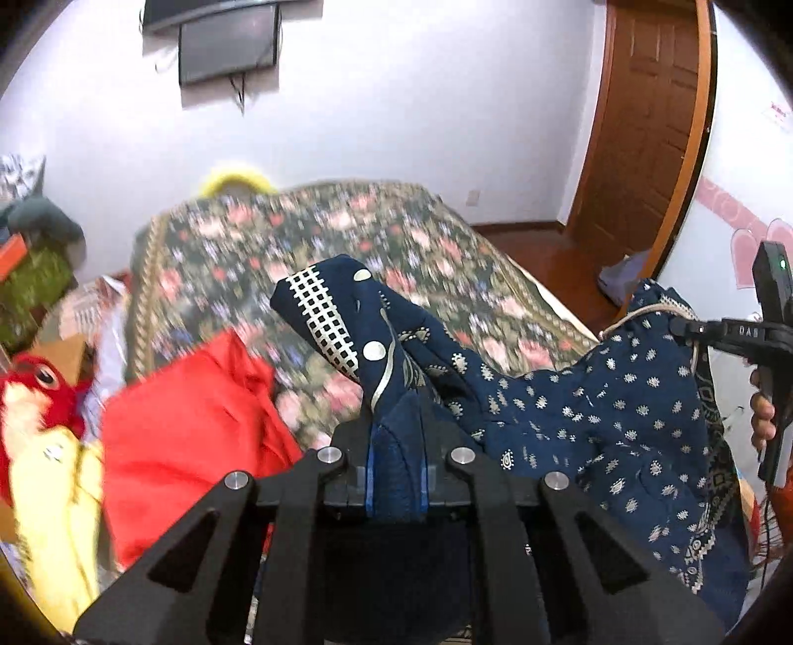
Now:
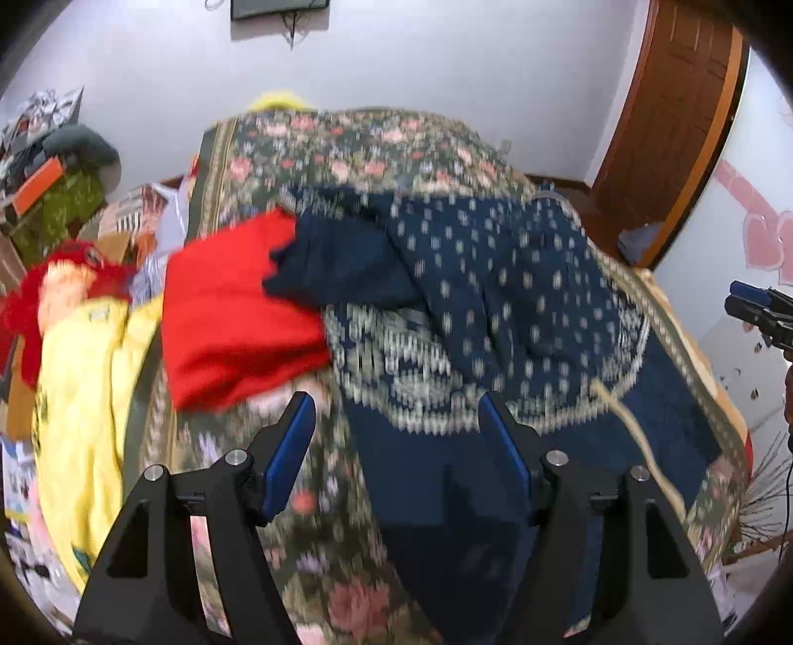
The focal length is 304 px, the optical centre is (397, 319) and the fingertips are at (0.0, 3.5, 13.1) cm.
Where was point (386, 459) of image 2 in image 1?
out of view
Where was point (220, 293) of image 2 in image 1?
[157, 462]
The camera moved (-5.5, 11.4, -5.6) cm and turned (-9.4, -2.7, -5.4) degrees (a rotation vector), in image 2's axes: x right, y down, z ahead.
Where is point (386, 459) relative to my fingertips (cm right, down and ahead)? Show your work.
In image 1: out of view, so can't triangulate
Estimated depth ≈ 19.8 cm
Right of the camera ≈ -0.8 cm
Down from the camera ≈ 9.9 cm
From the fingertips = (right, down, depth) − fingertips = (-0.8, 9.9, 19.8) − (0.0, 3.5, 13.1) = (-0.8, 6.4, 6.7) cm
Between the fingers? no
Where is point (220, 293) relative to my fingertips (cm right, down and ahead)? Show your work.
In image 1: (157, 462)
Lens distortion: too large to triangulate
Estimated depth ≈ 26.9 cm
Right of the camera ≈ -17.8 cm
Down from the camera ≈ -2.6 cm
From the fingertips = (right, down, depth) − fingertips = (-17.8, -2.6, 26.9) − (0.0, 3.5, 13.1) = (-17.8, -6.1, 13.8) cm
Between the fingers? no
